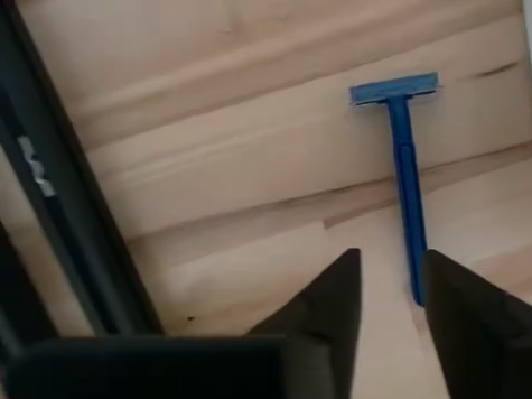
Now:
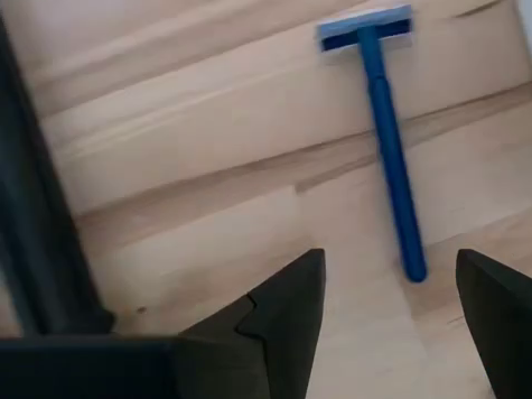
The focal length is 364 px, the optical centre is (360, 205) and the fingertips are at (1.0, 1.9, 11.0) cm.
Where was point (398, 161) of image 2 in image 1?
[415, 205]
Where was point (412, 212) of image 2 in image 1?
[424, 246]
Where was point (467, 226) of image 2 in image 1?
[467, 260]
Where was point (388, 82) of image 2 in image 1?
[412, 144]
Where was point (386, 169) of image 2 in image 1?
[405, 211]
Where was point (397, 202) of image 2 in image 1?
[411, 238]
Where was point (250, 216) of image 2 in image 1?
[283, 246]
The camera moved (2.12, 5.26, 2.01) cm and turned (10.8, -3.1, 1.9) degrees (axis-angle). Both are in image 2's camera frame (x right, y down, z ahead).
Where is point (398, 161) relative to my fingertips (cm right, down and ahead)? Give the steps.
In image 1: (415, 205)
Lens distortion: small
Without the rotation = (415, 205) rotated by (-10.8, 3.1, -1.9) degrees = (438, 273)
Disparity in y = 273 - 161 = 112 px
Pixels from centre = 273 - 205 = 68 px
Depth = (focal length * move down - pixels from centre * move ahead) / disparity = (364 * 5.26 - 68 * 2.01) / 112 = (1914.64 - 136.68) / 112 = 1777.96 / 112 = 15.9 cm
Right of the camera = (x - centre x) * depth / focal length = (398 - 360) * 15.9 / 364 = 1.7 cm
Down from the camera = (y - centre y) * depth / focal length = (161 - 205) * 15.9 / 364 = -1.9 cm
From the fingertips = (right, down, depth) - fingertips = (1.7, -1.9, 15.9) - (1.0, 1.9, 11.0) = (0.7, -3.8, 4.9) cm
Would closing now pinch that exact spot? no
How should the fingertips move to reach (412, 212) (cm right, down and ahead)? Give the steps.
In image 1: (424, 246)
Lens distortion: small
Without the rotation = (424, 246) rotated by (-10.8, 3.1, -1.9) degrees = (450, 316)
Disparity in y = 316 - 212 = 104 px
Pixels from centre = 316 - 205 = 111 px
Depth = (focal length * move down - pixels from centre * move ahead) / disparity = (364 * 5.26 - 111 * 2.01) / 104 = (1914.64 - 223.11) / 104 = 1691.53 / 104 = 16.3 cm
Right of the camera = (x - centre x) * depth / focal length = (412 - 360) * 16.3 / 364 = 2.3 cm
Down from the camera = (y - centre y) * depth / focal length = (212 - 205) * 16.3 / 364 = 0.3 cm
From the fingertips = (right, down, depth) - fingertips = (2.3, 0.3, 16.3) - (1.0, 1.9, 11.0) = (1.3, -1.6, 5.3) cm
Would closing now pinch that exact spot? no
